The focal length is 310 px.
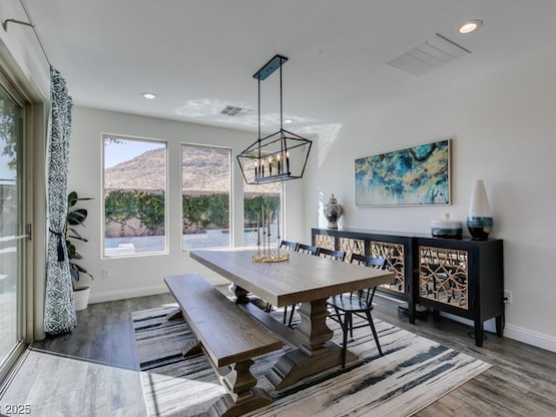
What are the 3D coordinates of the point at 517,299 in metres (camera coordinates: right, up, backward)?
(2.30, -0.87, -2.85)

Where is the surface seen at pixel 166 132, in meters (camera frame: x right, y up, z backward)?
(-1.69, 1.16, -4.83)

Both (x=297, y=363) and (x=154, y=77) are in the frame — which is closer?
(x=297, y=363)

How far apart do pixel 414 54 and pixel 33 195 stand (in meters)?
3.83

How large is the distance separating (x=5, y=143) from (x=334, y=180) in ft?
13.5

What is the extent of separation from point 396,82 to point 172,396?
360cm

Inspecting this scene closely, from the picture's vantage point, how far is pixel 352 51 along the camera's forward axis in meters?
2.72

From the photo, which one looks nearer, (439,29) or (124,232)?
(439,29)

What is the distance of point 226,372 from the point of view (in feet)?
7.49

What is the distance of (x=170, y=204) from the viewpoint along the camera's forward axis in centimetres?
488

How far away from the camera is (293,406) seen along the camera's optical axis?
6.55 feet

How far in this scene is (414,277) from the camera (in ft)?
10.8

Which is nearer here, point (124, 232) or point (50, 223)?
point (50, 223)

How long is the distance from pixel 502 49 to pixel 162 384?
391 centimetres

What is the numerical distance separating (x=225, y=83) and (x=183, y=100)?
825 millimetres

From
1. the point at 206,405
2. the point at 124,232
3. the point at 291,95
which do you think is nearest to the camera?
the point at 206,405

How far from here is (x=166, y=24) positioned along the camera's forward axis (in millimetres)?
2383

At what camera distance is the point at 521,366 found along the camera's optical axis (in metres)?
2.36

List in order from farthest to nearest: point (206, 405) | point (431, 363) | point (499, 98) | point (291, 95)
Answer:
point (291, 95), point (499, 98), point (431, 363), point (206, 405)

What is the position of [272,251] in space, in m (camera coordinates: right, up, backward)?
(-0.05, -0.51, -3.70)

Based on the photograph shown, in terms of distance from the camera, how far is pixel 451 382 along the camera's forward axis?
7.15ft

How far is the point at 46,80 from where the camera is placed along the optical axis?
318cm

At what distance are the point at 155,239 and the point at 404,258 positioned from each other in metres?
3.56
